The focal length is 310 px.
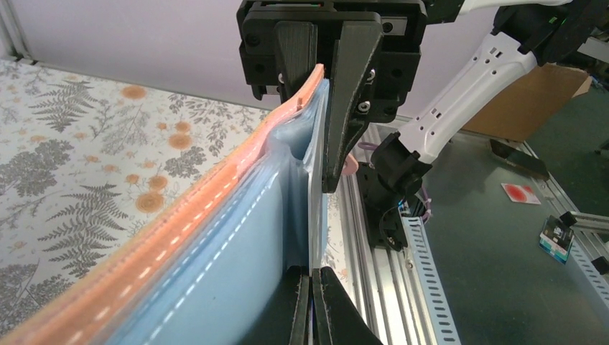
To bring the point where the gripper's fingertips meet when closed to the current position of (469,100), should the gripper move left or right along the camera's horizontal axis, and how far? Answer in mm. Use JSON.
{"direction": "right", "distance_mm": 225}

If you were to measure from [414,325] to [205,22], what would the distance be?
68.4 centimetres

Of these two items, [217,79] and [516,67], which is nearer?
[516,67]

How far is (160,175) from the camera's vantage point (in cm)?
52.2

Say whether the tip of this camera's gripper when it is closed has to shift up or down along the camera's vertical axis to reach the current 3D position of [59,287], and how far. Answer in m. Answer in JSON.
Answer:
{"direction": "down", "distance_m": 0.107}

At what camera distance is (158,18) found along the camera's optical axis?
2.098ft

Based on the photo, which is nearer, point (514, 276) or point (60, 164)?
point (60, 164)

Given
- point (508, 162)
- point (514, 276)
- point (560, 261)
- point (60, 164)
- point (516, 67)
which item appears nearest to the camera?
point (516, 67)

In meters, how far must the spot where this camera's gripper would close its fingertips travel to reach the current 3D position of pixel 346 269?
0.419

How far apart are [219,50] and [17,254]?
513 millimetres

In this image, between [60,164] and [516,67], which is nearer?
[516,67]

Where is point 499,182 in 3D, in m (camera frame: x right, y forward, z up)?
(0.471, 0.750, -0.026)

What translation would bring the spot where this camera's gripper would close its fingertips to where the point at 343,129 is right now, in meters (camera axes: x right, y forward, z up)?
(0.014, 0.039, 0.052)

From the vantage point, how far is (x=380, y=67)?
0.180 meters

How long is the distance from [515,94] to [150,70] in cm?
90.5

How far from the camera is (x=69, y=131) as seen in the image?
536mm

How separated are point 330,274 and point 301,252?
0.063 ft

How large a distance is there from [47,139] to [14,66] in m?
0.229

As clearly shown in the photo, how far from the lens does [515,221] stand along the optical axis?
667 millimetres

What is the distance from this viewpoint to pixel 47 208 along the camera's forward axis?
0.436m

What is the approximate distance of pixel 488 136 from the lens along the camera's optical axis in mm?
884

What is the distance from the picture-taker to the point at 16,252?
389 millimetres

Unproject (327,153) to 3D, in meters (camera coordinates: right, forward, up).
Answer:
(0.009, 0.129, 0.008)

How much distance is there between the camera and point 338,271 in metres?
0.485

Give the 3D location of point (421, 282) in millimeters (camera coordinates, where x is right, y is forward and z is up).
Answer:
(188, 505, -181)

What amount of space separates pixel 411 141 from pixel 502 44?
16.9cm

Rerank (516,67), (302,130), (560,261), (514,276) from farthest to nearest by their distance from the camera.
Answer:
(560,261) > (514,276) > (516,67) > (302,130)
